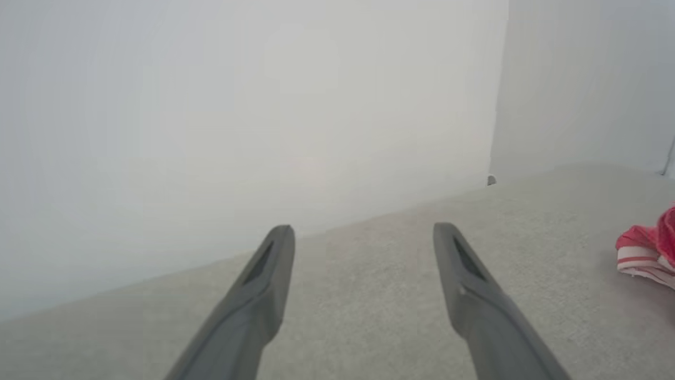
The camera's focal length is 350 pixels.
pixel of the white wall:
<200, 71>
